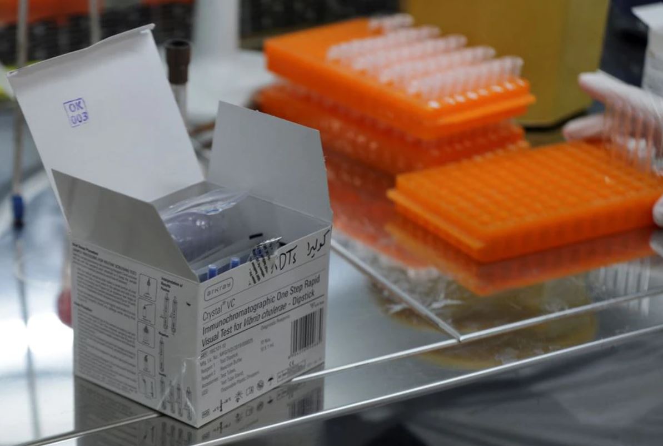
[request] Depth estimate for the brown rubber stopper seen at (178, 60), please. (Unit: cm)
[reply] 92.3 cm.
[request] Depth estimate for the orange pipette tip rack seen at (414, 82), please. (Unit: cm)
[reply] 111.5 cm.
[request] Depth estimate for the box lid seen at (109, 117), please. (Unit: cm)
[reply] 82.6 cm.
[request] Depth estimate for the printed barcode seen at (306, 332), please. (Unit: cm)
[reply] 81.1 cm.
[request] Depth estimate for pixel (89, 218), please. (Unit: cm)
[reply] 75.8 cm.
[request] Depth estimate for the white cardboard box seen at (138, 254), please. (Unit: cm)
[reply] 75.0 cm.
